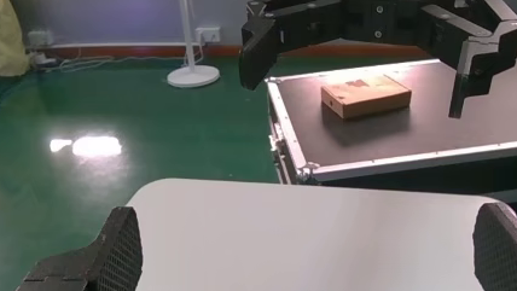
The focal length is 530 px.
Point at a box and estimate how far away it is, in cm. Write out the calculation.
Position in the image: (362, 97)
Endpoints: (324, 103), (410, 89)
Span in the image = √((410 - 324)² + (103 - 89)²) = 87 px
Real span ≈ 28.9 cm
Depth = focal length · real span / span in the image = 530 · 28.9 / 87 = 176.1 cm
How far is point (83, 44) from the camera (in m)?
3.835
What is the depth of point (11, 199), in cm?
238.8
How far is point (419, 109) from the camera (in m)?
1.724
